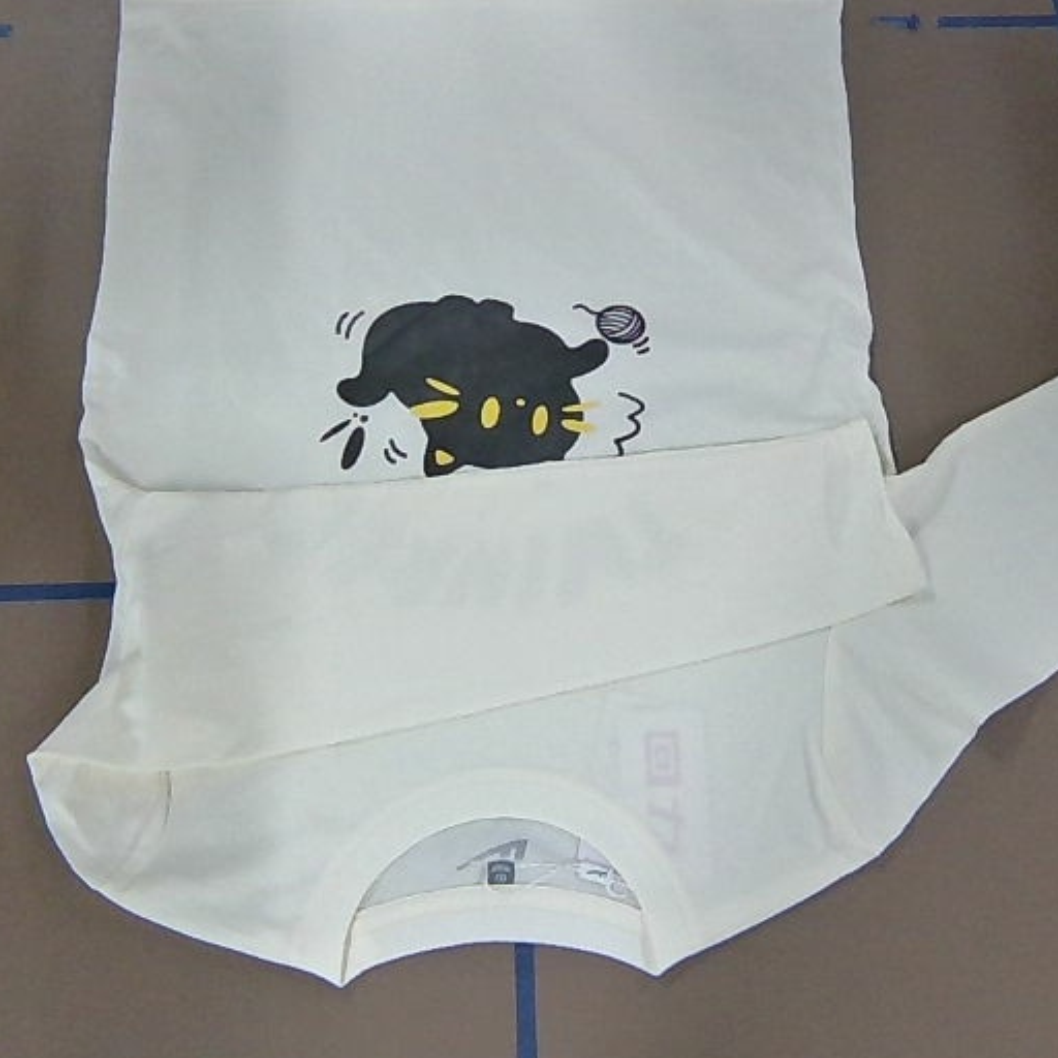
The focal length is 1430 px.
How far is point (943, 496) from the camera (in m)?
0.860
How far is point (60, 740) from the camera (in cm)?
76.4
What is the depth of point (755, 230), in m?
0.934
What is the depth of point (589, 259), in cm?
92.1
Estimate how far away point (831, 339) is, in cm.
90.4
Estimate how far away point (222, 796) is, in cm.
77.5
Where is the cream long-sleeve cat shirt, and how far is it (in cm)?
(507, 511), 84.1 cm
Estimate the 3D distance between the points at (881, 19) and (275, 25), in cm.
42.5
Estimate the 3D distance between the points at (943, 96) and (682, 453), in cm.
33.6
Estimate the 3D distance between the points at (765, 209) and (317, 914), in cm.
50.9
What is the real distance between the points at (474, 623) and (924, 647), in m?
0.256
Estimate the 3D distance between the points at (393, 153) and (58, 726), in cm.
41.3
